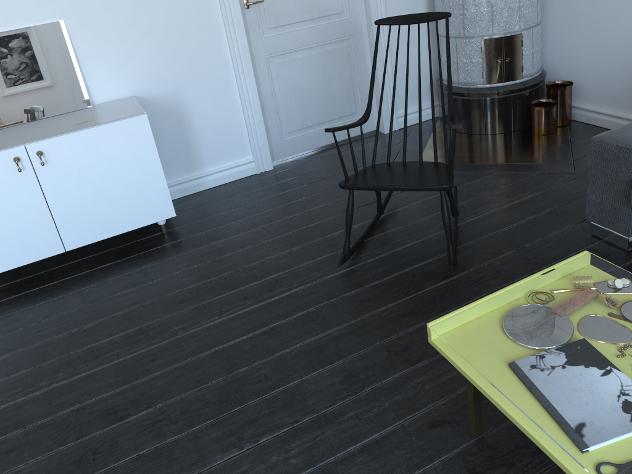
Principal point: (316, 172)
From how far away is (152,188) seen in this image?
118 inches

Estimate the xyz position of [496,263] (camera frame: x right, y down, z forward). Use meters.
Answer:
(0.79, 0.40, 2.39)

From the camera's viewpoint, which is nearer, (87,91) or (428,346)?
(428,346)

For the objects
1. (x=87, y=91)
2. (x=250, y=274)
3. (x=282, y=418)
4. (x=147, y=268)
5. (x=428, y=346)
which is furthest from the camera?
(x=87, y=91)

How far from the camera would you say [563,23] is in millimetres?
3671

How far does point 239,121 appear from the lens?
12.1ft

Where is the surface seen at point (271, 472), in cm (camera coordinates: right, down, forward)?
(-13, 89, 161)

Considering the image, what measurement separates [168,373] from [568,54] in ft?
10.6

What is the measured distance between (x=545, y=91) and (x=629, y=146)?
6.42 feet

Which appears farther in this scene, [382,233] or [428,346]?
[382,233]

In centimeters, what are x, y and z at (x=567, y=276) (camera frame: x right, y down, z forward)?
(504, 208, 1089)

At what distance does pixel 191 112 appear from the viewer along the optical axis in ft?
11.6

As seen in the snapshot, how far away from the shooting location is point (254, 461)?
5.42 ft

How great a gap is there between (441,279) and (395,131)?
6.50 feet

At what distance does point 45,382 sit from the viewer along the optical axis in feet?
7.02

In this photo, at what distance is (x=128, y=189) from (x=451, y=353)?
2.07 meters

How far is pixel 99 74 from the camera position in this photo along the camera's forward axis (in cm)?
323

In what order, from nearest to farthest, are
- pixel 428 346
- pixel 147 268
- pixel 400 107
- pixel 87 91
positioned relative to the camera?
pixel 428 346 → pixel 147 268 → pixel 87 91 → pixel 400 107

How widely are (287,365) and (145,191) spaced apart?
1.41 m

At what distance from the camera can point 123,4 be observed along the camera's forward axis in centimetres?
318

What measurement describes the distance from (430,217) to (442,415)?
129cm

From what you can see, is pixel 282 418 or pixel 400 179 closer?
pixel 282 418

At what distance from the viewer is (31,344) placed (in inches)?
94.0
